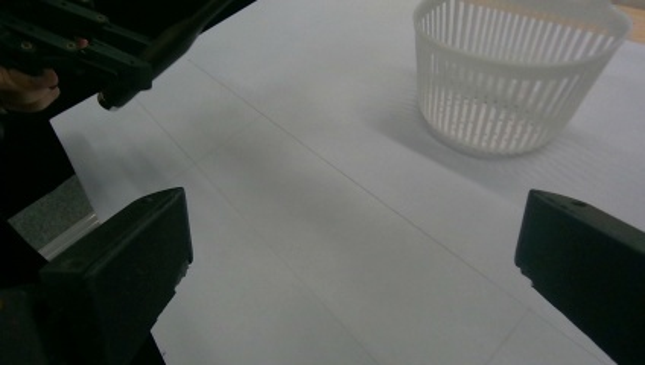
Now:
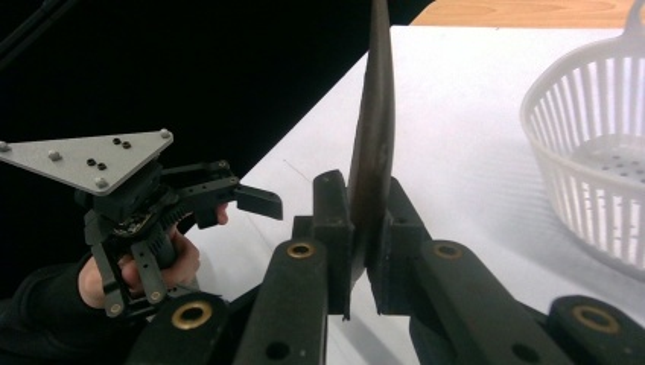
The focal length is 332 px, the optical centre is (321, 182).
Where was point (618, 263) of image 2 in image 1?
[452, 143]
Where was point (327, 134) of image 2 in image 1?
[238, 42]
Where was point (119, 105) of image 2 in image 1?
out of view
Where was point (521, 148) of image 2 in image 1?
[403, 71]
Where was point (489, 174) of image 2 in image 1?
[377, 86]
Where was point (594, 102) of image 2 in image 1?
[457, 33]
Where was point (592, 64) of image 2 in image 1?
[462, 0]
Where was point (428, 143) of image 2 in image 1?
[332, 60]
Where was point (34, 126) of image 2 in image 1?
out of view
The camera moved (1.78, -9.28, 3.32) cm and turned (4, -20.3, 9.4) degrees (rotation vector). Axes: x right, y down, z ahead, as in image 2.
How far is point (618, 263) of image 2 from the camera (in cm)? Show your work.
Match in image 1: (452, 143)
Lens distortion: small
With the camera's turn undone = (452, 143) rotated by (-4, 20.3, -9.4) degrees = (606, 123)
Disparity in y = 123 - 263 = -140 px
Pixels from centre = 123 - 182 = -59 px
Depth = (focal length × move down - pixels from centre × move ahead) / disparity = (332 × (-9.28) - (-59) × 3.32) / (-140) = (-3080.96 - (-195.88)) / (-140) = -2885.08 / (-140) = 20.6 cm
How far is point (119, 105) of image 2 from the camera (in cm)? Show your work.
Match in image 1: out of view, so can't triangulate
Depth by eye ≈ 91.7 cm
